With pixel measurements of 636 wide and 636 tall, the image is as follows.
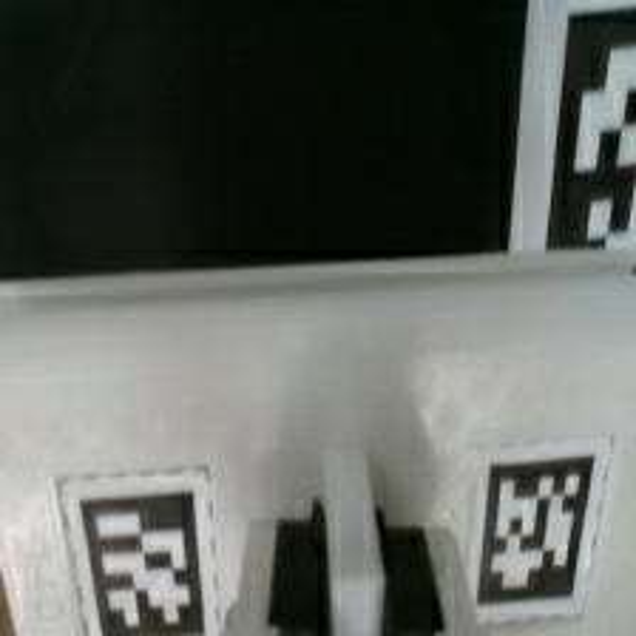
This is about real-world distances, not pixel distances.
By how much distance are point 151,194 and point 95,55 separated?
0.88 inches

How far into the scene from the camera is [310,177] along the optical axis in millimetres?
120

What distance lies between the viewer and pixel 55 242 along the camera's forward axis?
0.121m

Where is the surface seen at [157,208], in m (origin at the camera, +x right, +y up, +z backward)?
(-0.044, 0.016, -0.120)

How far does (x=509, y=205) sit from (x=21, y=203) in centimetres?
13.1

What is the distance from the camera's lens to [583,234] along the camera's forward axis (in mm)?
128

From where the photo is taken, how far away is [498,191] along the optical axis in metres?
0.124

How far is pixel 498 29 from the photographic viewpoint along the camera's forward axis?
113 millimetres

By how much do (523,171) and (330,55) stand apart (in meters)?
0.056

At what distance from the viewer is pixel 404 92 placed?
0.115 metres

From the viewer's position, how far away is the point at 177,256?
124 mm

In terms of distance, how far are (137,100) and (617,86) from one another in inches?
4.86

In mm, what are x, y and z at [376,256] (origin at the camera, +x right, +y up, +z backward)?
(15, 9, -127)

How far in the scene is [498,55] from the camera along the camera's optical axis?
0.375 feet

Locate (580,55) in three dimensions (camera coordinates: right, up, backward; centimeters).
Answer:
(6.6, 3.7, -11.5)

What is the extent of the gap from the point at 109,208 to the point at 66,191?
11 millimetres

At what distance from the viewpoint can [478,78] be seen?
11.5 centimetres
